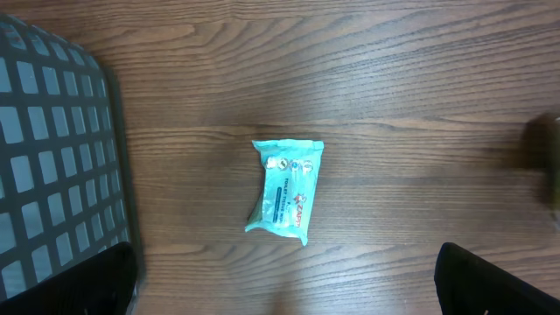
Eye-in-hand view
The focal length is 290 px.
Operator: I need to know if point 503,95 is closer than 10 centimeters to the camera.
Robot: no
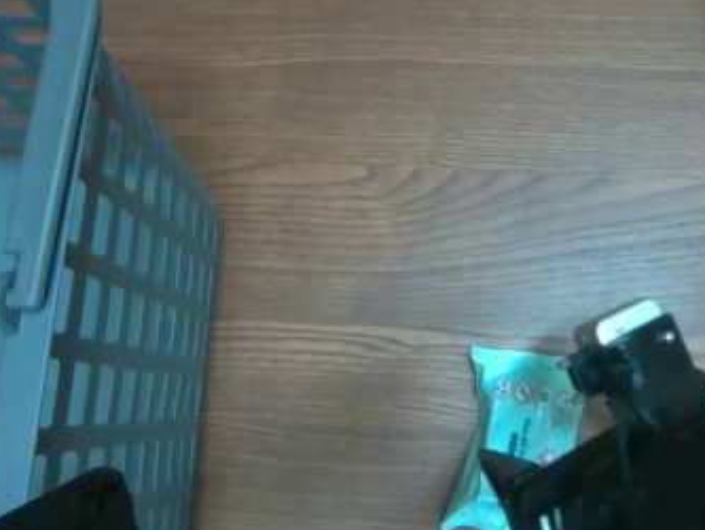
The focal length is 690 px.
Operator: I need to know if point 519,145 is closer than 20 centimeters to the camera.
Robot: no
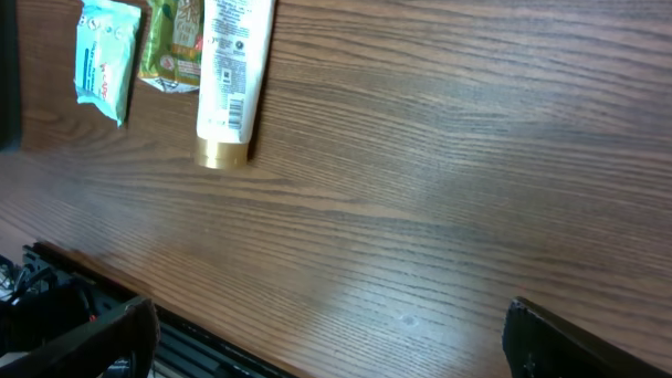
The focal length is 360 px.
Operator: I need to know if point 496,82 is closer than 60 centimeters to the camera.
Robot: yes
